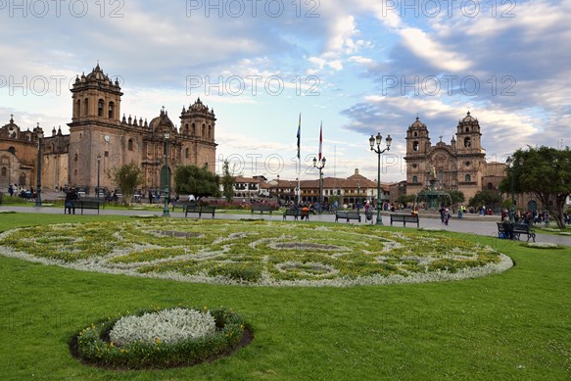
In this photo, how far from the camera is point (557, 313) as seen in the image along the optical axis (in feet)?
26.3

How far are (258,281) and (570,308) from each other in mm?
6230

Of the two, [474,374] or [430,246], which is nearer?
[474,374]

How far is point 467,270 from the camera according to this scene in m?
11.5

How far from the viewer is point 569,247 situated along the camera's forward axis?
18.7 metres

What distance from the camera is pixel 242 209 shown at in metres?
46.3

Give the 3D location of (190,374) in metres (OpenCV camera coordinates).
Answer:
(-1.09, 2.10, 4.92)

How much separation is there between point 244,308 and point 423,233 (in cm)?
1613

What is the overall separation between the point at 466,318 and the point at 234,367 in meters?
4.40

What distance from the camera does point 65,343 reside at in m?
5.64

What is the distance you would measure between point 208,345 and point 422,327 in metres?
3.49

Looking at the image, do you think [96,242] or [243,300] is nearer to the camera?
[243,300]

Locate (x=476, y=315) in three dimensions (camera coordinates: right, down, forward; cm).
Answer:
(339, 222, 767)

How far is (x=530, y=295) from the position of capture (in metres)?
9.33

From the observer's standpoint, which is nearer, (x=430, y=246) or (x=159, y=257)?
(x=159, y=257)

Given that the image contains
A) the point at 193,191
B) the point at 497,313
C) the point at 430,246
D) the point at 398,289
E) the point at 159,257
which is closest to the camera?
the point at 497,313

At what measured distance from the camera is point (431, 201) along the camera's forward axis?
4926cm

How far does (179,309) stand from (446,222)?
28462 mm

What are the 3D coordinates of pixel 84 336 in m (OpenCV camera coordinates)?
(-2.54, 1.85, 5.44)

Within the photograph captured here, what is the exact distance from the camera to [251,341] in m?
5.94

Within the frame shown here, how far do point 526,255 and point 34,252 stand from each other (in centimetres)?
1580

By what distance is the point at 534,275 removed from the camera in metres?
11.6

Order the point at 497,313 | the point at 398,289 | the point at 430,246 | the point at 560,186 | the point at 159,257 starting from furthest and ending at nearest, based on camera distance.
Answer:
the point at 560,186 > the point at 430,246 > the point at 159,257 > the point at 398,289 > the point at 497,313
